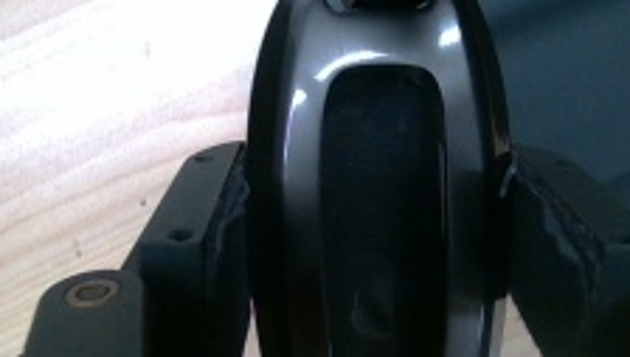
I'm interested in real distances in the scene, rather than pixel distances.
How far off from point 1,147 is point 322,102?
17.7 centimetres

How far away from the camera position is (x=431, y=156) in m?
0.099

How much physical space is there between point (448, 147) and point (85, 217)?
0.172m

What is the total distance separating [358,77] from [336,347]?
0.150 ft

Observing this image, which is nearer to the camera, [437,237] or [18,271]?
[437,237]

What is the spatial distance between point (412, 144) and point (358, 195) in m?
0.012

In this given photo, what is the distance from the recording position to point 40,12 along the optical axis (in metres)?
0.223

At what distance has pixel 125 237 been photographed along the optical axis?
9.13 inches

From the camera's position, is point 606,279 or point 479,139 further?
point 479,139

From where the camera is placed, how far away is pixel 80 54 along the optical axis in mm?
224

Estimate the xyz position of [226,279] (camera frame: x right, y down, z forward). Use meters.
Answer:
(-0.013, 0.015, 0.089)

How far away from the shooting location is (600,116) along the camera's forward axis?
0.702 feet

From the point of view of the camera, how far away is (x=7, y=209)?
0.766 ft

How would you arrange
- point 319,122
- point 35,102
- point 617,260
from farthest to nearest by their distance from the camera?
point 35,102 → point 319,122 → point 617,260

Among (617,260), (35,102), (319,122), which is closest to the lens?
(617,260)

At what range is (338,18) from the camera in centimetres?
9.9

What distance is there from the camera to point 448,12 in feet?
0.324

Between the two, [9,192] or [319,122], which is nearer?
[319,122]

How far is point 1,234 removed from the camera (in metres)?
0.235

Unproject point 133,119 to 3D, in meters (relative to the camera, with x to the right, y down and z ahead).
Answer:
(-0.066, -0.021, 0.226)

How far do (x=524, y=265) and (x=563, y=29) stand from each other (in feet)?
0.469

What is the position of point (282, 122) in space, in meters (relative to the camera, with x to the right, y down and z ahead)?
(-0.005, -0.009, 0.099)
